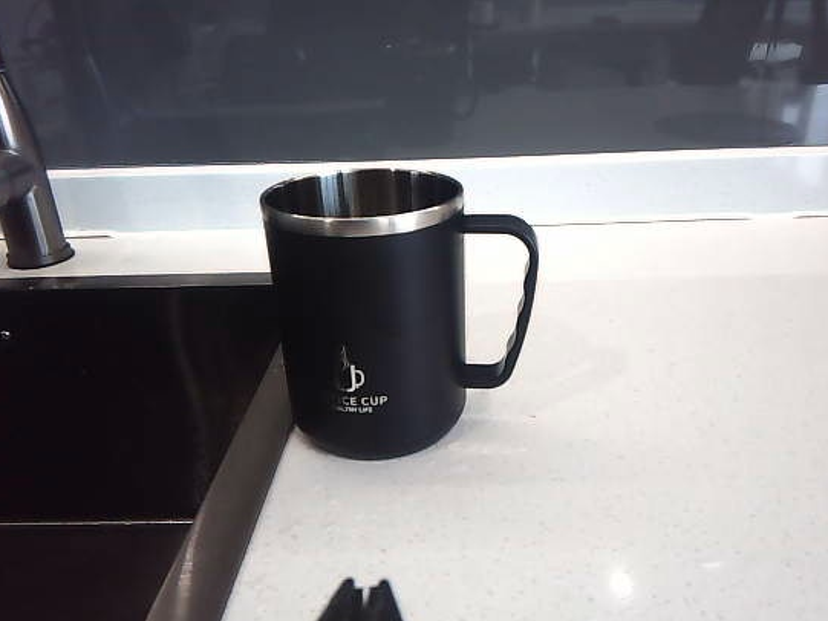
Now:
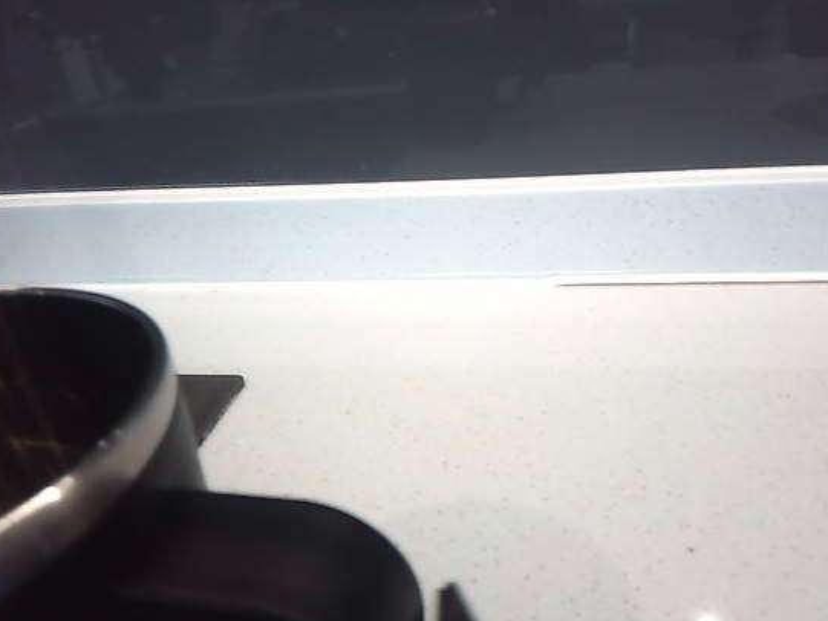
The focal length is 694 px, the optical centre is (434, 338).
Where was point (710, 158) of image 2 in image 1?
[611, 146]
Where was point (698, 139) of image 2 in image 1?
[604, 135]
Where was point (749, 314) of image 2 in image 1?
[636, 237]
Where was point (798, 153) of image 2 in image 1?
[661, 144]
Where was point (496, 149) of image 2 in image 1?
[480, 139]
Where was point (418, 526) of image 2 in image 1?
[476, 321]
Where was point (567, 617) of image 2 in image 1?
[557, 343]
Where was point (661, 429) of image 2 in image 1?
[592, 284]
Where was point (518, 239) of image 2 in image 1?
[495, 196]
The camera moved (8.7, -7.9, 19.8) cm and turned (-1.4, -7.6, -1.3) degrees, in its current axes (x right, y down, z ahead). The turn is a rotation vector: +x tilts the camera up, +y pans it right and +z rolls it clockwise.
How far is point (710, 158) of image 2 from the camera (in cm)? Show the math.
Same point in image 1: (611, 146)
Lens distortion: small
Without the rotation = (611, 146) rotated by (1.4, 7.6, 1.3) degrees = (720, 124)
Disparity in y = 124 - 158 = -34 px
Pixels from centre = 124 - 338 = -214 px
Depth = (focal length * move down - pixels from centre * move ahead) / disparity = (694 * (-7.9) - (-214) * 19.8) / (-34) = (-5482.6 - (-4237.2)) / (-34) = -1245.4 / (-34) = 36.6 cm
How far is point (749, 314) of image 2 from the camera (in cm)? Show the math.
Same point in image 1: (636, 237)
Lens distortion: small
Without the rotation = (636, 237) rotated by (1.4, 7.6, 1.3) degrees = (744, 220)
Disparity in y = 220 - 314 = -94 px
Pixels from centre = 220 - 338 = -118 px
Depth = (focal length * move down - pixels from centre * move ahead) / disparity = (694 * (-7.9) - (-118) * 19.8) / (-94) = (-5482.6 - (-2336.4)) / (-94) = -3146.2 / (-94) = 33.5 cm
